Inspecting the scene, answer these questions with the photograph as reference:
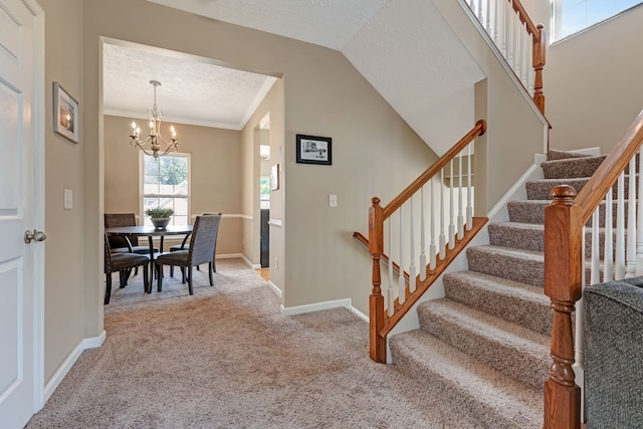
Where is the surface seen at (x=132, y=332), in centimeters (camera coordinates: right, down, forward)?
(-157, 97, 238)

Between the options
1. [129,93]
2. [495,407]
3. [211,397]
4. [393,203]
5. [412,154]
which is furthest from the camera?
[129,93]

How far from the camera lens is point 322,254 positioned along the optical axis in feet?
9.64

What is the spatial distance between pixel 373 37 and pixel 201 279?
3594 millimetres

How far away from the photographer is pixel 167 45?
235 centimetres

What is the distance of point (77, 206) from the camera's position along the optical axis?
79.7 inches

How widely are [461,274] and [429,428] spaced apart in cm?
106

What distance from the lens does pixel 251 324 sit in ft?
8.46

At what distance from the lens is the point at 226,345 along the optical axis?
2188 mm

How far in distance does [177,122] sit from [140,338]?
13.8 feet

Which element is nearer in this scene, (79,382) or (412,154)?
(79,382)

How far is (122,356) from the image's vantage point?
6.60ft

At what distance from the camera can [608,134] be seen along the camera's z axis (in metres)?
2.97

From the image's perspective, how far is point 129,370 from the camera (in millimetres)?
1846

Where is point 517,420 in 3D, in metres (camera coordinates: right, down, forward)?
(0.81, 0.85, 1.18)

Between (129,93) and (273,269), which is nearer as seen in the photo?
(273,269)

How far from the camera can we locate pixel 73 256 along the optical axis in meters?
1.96

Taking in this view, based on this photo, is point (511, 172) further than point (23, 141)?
Yes

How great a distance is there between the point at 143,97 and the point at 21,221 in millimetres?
3672

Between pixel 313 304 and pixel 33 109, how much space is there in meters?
2.46

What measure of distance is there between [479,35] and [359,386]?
2747mm

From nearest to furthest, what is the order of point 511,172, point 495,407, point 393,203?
point 495,407, point 393,203, point 511,172

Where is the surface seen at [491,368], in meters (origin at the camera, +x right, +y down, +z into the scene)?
(0.90, 0.81, 1.52)
